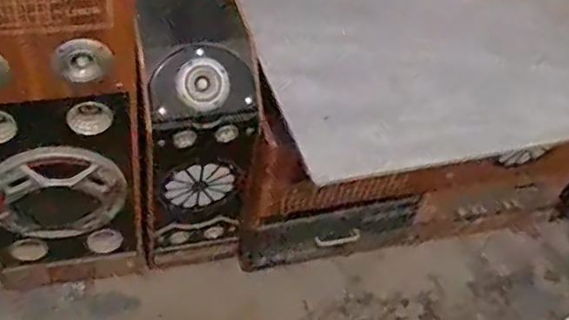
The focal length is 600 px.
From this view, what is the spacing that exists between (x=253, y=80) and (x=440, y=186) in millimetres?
595

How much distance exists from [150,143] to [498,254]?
1026 mm

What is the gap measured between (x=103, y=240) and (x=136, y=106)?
18.69 inches

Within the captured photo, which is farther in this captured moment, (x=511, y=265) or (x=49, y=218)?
(x=511, y=265)

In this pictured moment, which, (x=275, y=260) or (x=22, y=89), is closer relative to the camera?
(x=22, y=89)

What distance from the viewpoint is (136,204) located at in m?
1.218

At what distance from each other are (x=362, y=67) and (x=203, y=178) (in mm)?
387

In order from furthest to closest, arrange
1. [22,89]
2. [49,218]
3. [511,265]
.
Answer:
1. [511,265]
2. [49,218]
3. [22,89]

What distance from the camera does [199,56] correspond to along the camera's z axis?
3.477 ft

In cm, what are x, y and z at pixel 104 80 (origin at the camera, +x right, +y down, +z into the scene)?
(-29.4, -12.8, 93.7)

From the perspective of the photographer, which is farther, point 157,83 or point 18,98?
point 157,83

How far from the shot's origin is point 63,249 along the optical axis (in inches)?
53.57

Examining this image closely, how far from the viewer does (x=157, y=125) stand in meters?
1.061

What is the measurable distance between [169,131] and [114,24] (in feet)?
0.887

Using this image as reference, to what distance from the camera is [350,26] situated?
1.209 m

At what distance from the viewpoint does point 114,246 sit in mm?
1384

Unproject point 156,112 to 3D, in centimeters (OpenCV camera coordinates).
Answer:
(-23.2, -8.5, 105.0)

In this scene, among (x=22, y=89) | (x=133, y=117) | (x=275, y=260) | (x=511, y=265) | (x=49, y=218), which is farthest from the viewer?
(x=511, y=265)

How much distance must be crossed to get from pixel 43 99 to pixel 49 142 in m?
0.122

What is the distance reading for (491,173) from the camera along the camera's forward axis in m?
1.485

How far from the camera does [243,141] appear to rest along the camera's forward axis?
3.787 feet

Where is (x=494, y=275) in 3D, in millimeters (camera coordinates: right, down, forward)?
(524, 289, 1665)

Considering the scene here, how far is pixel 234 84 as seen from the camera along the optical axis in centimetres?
109.0
